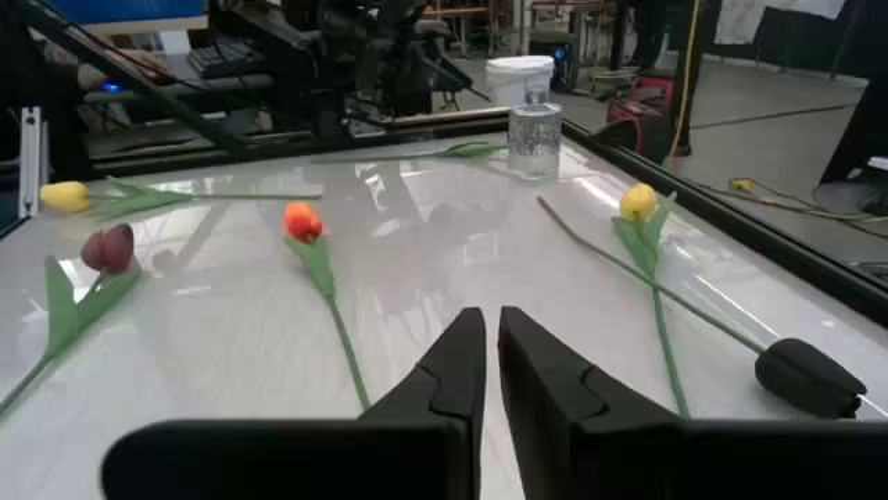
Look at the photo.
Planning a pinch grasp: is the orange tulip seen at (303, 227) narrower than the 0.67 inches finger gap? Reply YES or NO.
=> NO
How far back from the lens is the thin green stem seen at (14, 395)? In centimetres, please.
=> Roughly 28.7 centimetres from the viewpoint.
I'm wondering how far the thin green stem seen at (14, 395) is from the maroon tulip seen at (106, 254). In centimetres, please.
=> That's roughly 15.2 centimetres.
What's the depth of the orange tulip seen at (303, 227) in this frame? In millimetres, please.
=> Looks like 446 millimetres.
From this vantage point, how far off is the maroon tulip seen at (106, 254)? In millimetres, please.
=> 405 millimetres, roughly.
